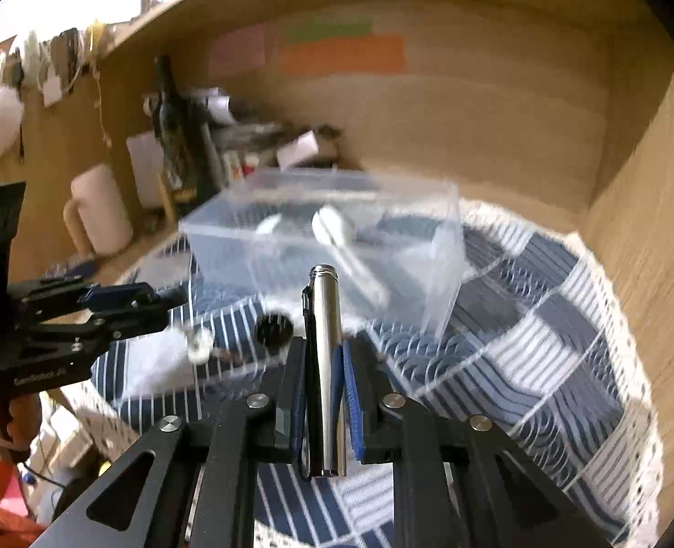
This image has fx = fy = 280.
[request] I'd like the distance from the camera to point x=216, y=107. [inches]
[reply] It's roughly 13.4 in from the lens.
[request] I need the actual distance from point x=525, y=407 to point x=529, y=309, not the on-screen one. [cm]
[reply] 10.8 cm
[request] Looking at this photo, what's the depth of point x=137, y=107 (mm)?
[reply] Roughly 361 mm from the viewpoint.
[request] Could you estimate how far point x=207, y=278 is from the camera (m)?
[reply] Around 0.286 m.
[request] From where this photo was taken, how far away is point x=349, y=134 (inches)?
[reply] Estimated at 16.5 in.
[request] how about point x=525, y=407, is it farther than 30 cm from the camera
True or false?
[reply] False
